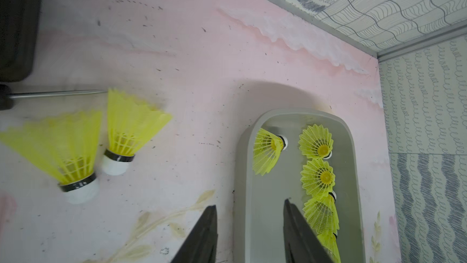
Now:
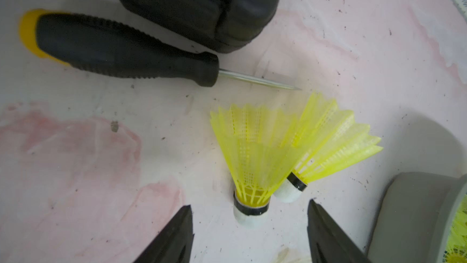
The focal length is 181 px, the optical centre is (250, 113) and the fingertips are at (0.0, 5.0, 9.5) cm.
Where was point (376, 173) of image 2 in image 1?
[226, 133]
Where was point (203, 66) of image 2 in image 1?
out of view
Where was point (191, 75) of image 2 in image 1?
out of view
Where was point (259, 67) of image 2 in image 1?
[69, 83]
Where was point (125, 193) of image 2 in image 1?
out of view
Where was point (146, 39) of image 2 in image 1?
out of view
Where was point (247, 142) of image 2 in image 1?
[56, 141]
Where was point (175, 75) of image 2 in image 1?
out of view
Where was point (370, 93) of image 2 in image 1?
[198, 77]
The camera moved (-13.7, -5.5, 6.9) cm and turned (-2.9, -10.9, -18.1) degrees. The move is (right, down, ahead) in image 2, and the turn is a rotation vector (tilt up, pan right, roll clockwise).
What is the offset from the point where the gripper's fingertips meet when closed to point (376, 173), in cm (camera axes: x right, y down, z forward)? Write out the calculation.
In image 1: (226, 133)
Lens distortion: small
With the camera's turn undone = (226, 133) rotated by (2.9, 10.9, 18.1) degrees = (257, 121)
Parallax in x = 257 - 376 = -119 px
Pixels from centre = 257 - 250 = 7 px
Depth = (focal length × move right - pixels from centre × move ahead) / parallax = (181 × (-13.7) - 7 × 6.9) / (-119) = (-2479.7 - 48.3) / (-119) = -2528 / (-119) = 21.2 cm
Right of the camera ≈ 14.8 cm
Down from the camera ≈ 6.6 cm
From the fingertips = (right, down, depth) - fingertips = (14.8, 6.6, 21.2) - (0.0, 5.0, 9.5) = (14.8, 1.6, 11.7) cm
Between the fingers? no
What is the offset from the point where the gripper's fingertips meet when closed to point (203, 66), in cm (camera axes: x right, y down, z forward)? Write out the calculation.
In image 1: out of view, so can't triangulate
Estimated depth ≈ 10.8 cm
Right of the camera ≈ -2.8 cm
Down from the camera ≈ -2.6 cm
From the fingertips = (right, down, depth) - fingertips = (-2.8, -2.6, 10.8) - (0.0, 5.0, 9.5) = (-2.8, -7.6, 1.3) cm
Between the fingers? no
